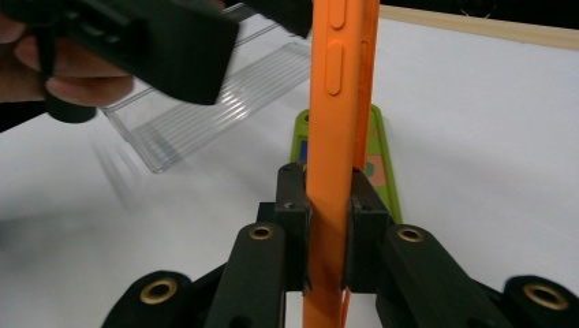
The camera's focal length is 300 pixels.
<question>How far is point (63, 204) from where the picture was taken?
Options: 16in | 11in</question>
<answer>11in</answer>
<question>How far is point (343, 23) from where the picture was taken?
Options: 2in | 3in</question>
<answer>3in</answer>
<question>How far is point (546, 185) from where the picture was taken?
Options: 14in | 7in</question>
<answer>7in</answer>
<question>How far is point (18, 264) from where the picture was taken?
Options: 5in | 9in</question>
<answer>9in</answer>
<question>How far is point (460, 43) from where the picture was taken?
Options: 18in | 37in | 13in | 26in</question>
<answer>13in</answer>
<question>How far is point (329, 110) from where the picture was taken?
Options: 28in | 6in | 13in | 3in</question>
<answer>3in</answer>
